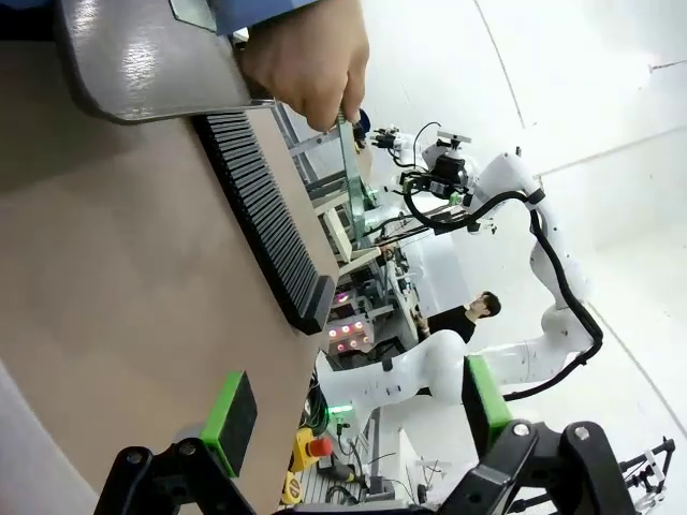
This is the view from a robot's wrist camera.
depth of the surface at (258, 179)
1. 0.7 m 2. 1.4 m 3. 1.0 m 4. 2.0 m
Answer: 1
How far into the scene is the surface at (369, 282), counting from the camera?
1. 1.8 m 2. 2.9 m
Answer: 2
which of the surface at (399, 27) and the surface at (493, 480) does the camera see from farther away
1. the surface at (493, 480) 2. the surface at (399, 27)
Answer: 2
